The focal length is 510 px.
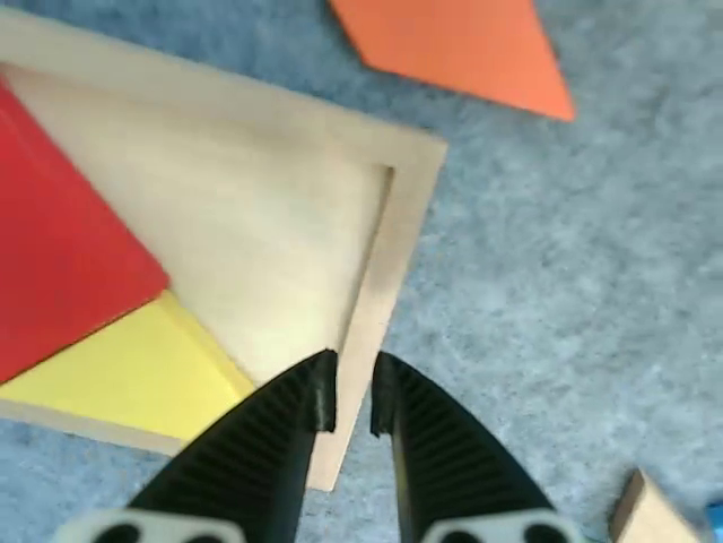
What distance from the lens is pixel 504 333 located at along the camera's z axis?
151mm

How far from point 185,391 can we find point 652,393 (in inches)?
5.69

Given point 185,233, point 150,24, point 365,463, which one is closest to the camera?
point 150,24

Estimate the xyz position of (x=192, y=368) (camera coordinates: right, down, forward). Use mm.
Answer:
(-55, 29, 155)

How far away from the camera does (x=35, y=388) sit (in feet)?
0.526

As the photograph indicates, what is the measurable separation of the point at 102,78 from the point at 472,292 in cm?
10.8

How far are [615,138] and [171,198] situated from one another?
4.47 inches

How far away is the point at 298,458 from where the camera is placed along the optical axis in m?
0.096

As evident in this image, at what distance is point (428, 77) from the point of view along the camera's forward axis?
11.3 centimetres

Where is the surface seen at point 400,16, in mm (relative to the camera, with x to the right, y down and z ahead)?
(5, -54, 108)

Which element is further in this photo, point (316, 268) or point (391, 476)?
point (391, 476)

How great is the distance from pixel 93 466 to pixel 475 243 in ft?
0.525

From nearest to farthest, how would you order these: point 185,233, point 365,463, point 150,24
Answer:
point 150,24, point 185,233, point 365,463

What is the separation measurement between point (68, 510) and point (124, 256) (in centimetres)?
12.8

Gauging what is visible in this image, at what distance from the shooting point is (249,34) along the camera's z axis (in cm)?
11.8

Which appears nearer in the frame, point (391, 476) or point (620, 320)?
point (620, 320)

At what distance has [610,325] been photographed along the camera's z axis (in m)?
0.148

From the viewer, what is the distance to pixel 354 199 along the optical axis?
133 millimetres

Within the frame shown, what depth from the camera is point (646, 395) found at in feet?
0.520

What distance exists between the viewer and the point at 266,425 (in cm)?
9.6

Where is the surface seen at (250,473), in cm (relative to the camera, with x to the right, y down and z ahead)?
(-2.1, 3.4, 8.5)

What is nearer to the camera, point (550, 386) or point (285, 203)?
point (285, 203)

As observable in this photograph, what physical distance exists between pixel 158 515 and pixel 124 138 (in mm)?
93
